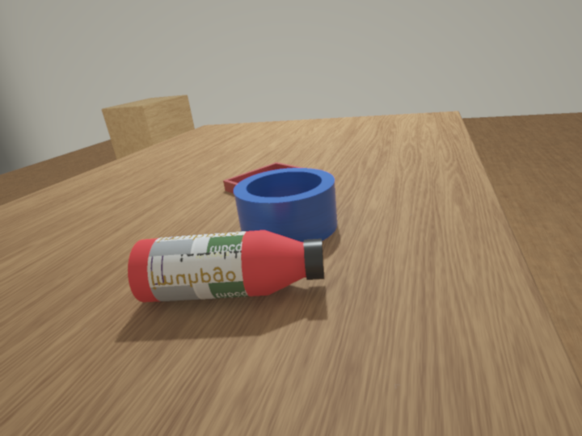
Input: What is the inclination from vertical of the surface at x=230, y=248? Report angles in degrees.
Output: 60 deg.
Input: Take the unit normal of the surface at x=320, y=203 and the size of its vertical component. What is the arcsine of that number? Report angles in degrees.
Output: 0 deg.
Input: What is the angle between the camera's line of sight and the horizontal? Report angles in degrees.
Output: 24 deg.
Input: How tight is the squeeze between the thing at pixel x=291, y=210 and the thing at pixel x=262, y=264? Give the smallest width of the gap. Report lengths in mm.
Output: 36mm.
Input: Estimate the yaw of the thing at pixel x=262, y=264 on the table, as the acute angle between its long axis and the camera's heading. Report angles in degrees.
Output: 84 deg.
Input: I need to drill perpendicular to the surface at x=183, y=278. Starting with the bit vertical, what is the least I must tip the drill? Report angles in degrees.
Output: 77 deg.
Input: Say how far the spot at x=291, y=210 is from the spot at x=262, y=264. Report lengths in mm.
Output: 83mm.
